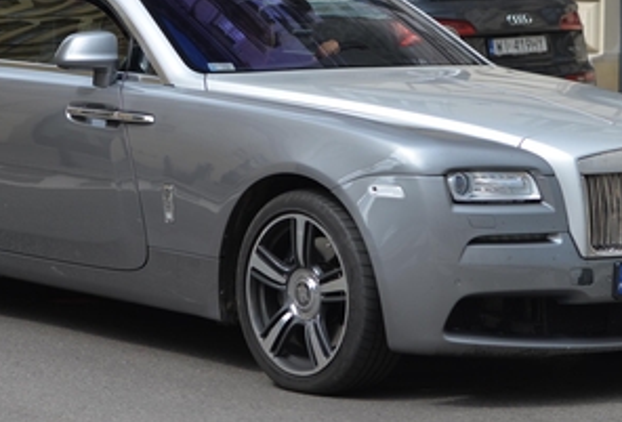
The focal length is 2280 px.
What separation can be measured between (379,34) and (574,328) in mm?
1795

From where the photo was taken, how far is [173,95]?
8096 millimetres

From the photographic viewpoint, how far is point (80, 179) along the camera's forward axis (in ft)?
27.4

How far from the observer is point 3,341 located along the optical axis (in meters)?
8.70

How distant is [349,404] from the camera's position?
7475 millimetres

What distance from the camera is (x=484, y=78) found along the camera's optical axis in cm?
846

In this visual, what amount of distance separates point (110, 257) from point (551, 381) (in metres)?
1.66

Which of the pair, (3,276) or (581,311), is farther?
(3,276)

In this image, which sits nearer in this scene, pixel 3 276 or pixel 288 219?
pixel 288 219

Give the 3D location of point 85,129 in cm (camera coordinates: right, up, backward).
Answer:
(-83, 30, -837)

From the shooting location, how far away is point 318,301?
7.52 m

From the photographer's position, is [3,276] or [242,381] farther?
[3,276]

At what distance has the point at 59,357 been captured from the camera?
8344mm

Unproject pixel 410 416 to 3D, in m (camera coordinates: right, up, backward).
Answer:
(0.32, -0.66, -7.30)

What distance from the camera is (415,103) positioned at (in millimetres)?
7689

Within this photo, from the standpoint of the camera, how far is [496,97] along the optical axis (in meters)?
7.90

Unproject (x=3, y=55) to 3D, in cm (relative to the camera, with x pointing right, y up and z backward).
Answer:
(-122, 62, -901)

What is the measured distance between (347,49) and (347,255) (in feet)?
4.55

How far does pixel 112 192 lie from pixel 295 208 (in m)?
0.96

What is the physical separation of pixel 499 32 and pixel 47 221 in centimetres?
654

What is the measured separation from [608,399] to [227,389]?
1279mm
